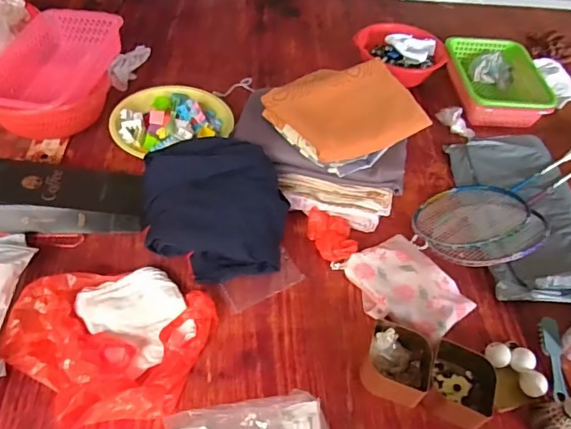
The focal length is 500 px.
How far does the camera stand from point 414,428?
2.455 ft

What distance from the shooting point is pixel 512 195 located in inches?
40.53

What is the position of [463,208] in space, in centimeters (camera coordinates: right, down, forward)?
(36.6, -1.2, 102.4)

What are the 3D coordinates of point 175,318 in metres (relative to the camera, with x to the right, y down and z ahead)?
(-0.175, 0.166, 0.792)

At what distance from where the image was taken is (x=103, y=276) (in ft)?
2.674

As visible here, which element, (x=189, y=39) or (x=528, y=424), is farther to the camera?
(x=189, y=39)

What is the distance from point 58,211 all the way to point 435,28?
1.329 m

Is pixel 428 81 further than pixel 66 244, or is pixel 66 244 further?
pixel 428 81

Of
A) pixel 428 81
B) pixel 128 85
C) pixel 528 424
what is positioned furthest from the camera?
pixel 428 81

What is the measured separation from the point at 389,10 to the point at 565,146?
75.6cm

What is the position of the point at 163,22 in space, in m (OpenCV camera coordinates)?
(-0.349, -0.550, 1.429)

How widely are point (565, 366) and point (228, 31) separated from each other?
116.9cm

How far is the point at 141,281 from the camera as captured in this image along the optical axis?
0.839 metres

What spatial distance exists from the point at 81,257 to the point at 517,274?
79.1cm

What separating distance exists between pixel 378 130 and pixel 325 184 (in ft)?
0.459

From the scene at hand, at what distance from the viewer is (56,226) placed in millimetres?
915

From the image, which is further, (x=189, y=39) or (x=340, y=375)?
(x=189, y=39)

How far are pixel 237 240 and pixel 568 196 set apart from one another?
2.276 ft

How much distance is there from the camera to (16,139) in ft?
3.569

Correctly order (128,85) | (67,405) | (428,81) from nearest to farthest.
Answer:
(67,405)
(128,85)
(428,81)

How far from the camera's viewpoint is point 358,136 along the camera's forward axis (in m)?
0.920

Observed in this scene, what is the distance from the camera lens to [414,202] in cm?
104.6

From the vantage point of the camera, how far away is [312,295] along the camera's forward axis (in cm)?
87.7
